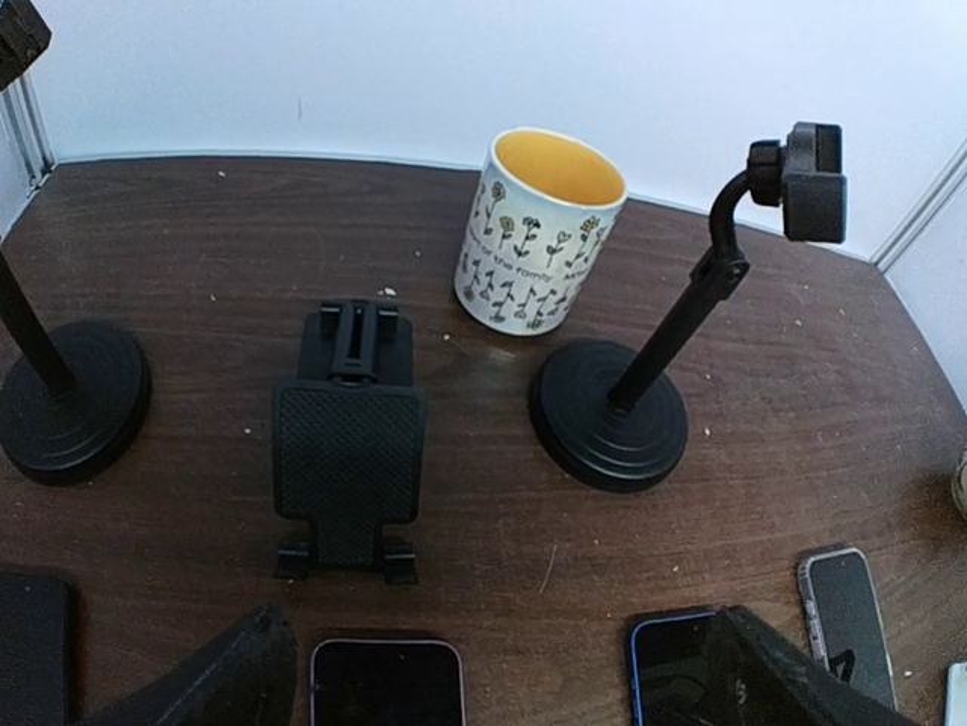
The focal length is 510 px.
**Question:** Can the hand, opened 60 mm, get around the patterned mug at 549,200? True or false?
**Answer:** False.

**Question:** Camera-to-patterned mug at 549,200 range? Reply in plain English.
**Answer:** The patterned mug at 549,200 sits about 261 mm away.

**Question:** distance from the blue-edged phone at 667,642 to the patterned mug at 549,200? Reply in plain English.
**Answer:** About 251 mm, straight-line.

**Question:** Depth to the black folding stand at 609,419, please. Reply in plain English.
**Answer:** Looks like 313 mm.

